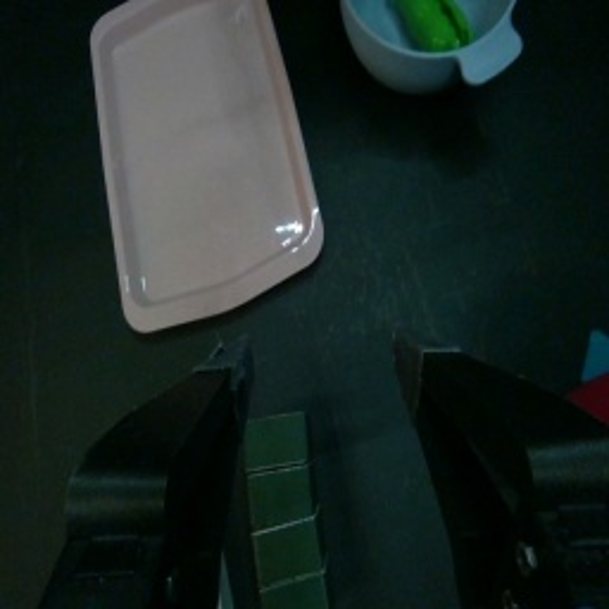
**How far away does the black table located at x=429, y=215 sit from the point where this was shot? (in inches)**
approx. 9.1 in

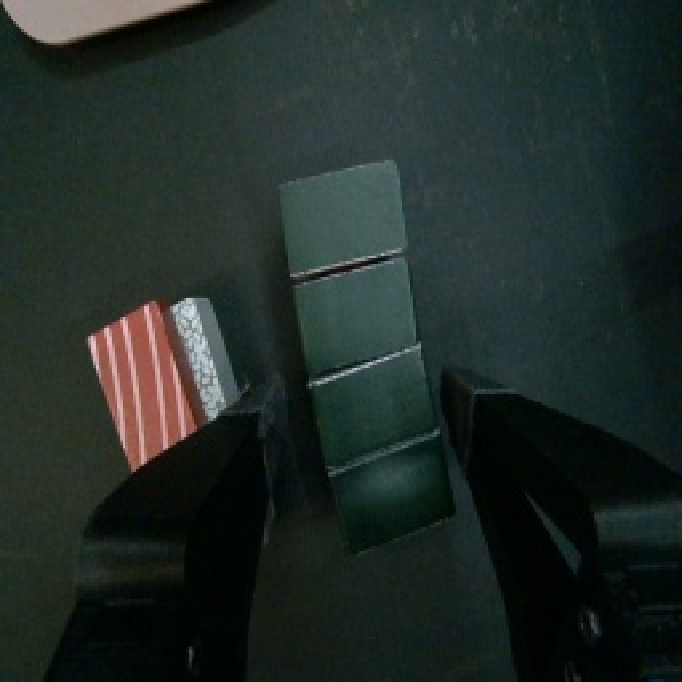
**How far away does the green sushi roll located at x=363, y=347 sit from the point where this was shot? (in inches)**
approx. 4.3 in

